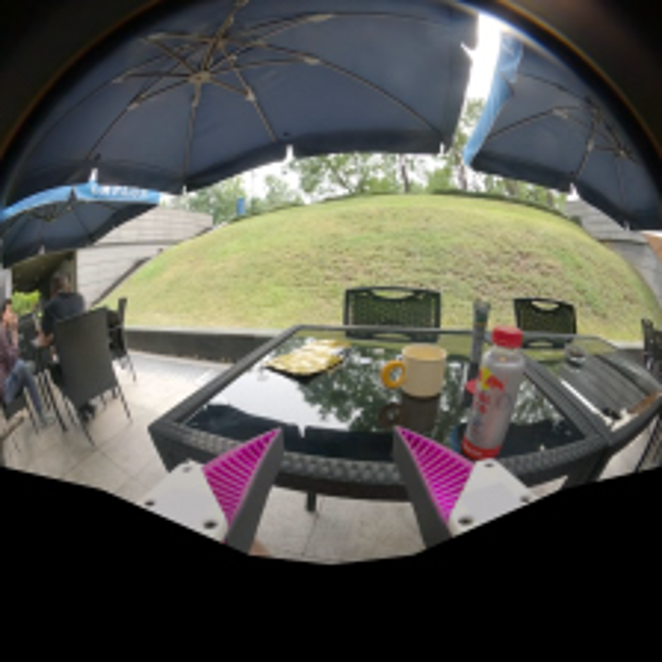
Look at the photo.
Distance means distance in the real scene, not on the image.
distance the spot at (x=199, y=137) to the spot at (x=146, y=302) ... 4.42 metres
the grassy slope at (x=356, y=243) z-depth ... 4.05 metres
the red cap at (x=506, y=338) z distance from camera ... 0.25 metres
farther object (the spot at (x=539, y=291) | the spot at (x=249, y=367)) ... The spot at (x=539, y=291)
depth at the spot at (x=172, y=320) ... 4.07 metres
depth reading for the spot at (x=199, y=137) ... 1.48 metres
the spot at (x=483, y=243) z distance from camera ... 3.51 metres
